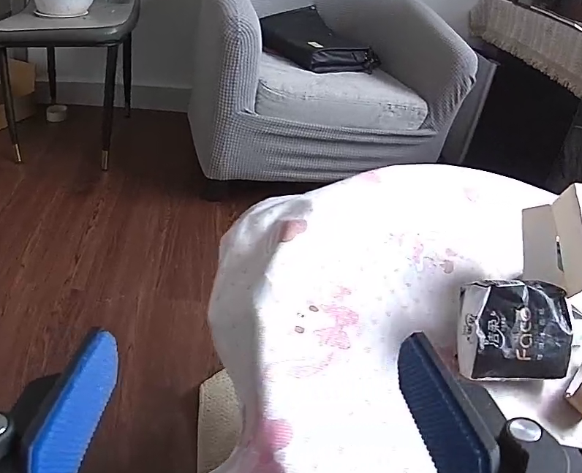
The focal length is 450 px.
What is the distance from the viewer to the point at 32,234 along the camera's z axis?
97.7 centimetres

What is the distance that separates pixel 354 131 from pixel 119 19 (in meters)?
0.72

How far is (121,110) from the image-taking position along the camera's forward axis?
5.192 ft

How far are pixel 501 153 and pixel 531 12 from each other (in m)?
0.56

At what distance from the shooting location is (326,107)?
1044mm

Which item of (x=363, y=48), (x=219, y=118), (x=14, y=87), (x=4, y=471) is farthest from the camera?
(x=14, y=87)

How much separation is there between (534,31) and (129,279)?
1.42 metres

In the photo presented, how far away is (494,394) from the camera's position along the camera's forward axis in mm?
227

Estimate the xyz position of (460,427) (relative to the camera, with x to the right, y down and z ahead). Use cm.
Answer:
(3.4, 3.8, 7.9)

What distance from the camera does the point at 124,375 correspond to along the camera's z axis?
74.9 cm

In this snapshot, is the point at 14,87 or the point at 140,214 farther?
the point at 14,87

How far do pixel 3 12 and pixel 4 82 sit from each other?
172.1cm

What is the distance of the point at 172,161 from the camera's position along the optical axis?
134.6 centimetres

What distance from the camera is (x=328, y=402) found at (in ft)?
0.68

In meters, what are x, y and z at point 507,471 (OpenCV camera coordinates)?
(0.041, 0.044, 0.069)

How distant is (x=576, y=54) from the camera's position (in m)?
1.05

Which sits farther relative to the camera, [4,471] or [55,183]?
[55,183]

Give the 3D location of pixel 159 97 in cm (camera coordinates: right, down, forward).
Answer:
(-49.3, -52.7, 159.6)

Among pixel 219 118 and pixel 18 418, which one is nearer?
pixel 18 418

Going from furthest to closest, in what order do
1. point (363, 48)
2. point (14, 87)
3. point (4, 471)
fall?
point (14, 87)
point (363, 48)
point (4, 471)

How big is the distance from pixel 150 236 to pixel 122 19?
62.2 cm

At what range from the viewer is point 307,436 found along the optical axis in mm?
191

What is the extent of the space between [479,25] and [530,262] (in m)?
1.60
